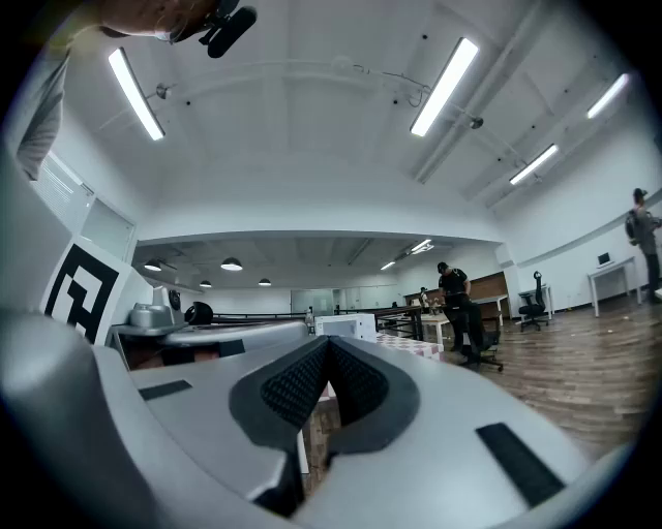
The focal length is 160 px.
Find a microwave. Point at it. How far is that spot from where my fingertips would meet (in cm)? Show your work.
Where the fingertips would meet: pixel (322, 334), depth ~ 10.7 cm
Microwave: pixel (347, 328), depth ~ 138.3 cm
Ahead = object depth - fingertip depth = 138.3 - 10.7 = 127.6 cm
Right of the fingertips ~ 14.5 cm
Down from the fingertips ~ 57.2 cm
Total distance = sqrt(ahead**2 + right**2 + down**2) = sqrt(127.6**2 + 14.5**2 + 57.2**2) = 140.6 cm
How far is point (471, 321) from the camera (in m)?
1.37
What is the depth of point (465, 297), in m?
1.40
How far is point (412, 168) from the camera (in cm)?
271.6
